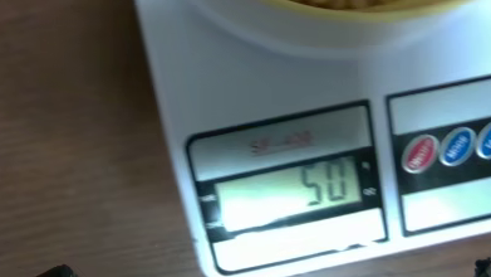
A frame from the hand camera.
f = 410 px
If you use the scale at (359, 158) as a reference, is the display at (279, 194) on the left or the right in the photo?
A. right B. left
B
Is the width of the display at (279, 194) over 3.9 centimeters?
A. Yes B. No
B
